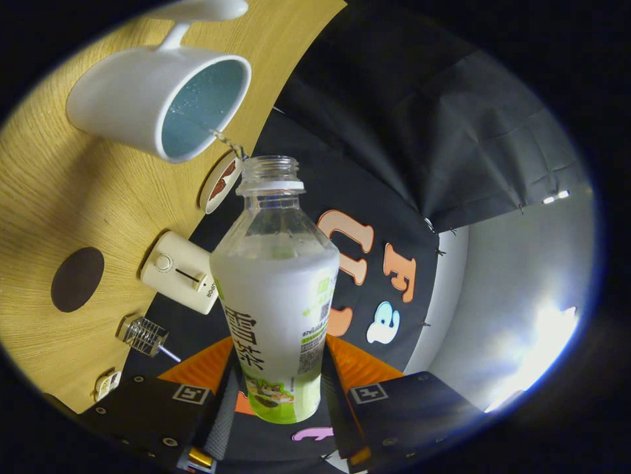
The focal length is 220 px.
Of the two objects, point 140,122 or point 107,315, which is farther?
point 107,315

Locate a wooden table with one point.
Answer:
(46, 198)

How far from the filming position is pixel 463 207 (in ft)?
4.386

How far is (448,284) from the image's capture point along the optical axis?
1.553 meters

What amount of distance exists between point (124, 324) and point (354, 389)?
1.595 feet

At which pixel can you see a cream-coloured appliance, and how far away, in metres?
(180, 271), 0.333 metres

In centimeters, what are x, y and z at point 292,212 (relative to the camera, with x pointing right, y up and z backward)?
(-1.0, 1.2, -9.3)

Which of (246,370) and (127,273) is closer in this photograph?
(246,370)

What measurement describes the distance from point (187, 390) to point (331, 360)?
0.078 m

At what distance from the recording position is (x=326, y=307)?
9.3cm

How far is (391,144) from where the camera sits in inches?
40.84

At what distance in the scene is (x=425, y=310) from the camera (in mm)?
1242

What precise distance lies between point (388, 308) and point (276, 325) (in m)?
1.064

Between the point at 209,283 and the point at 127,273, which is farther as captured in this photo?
the point at 209,283

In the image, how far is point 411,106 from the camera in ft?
2.598

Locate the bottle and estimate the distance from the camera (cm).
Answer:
(277, 289), 7.4 cm

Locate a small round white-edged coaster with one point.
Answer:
(219,184)

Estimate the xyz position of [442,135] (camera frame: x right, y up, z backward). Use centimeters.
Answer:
(72.2, 62.6, -89.7)

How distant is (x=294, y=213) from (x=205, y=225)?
653 mm

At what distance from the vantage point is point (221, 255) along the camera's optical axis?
0.257ft

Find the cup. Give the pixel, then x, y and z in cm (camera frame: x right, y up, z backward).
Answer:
(155, 102), at (-4.3, 4.6, -3.6)

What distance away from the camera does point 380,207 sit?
117.6 centimetres
